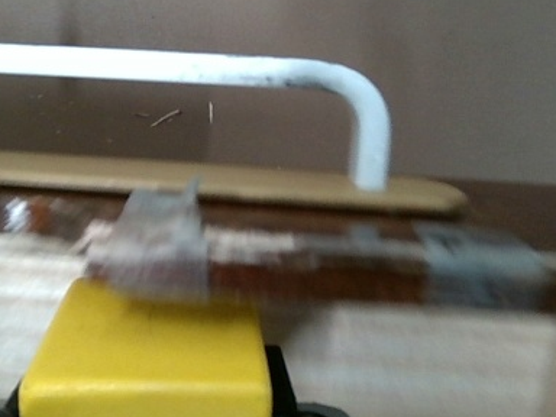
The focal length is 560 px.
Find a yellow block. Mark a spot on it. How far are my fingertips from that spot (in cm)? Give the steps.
Where the fingertips would meet: at (165, 375), depth ≈ 16.4 cm
Yellow block: at (145, 400), depth ≈ 10.8 cm
Forward = object depth - fingertip depth = 10.8 - 16.4 = -5.6 cm
Right of the fingertips ≈ 0.0 cm
Down from the fingertips ≈ -1.6 cm
Total distance = √(forward² + right² + down²) = √((-5.6)² + 0.0² + (-1.6)²) = 5.8 cm
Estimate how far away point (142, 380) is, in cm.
10.9
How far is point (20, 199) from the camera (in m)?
0.133
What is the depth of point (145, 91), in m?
0.297
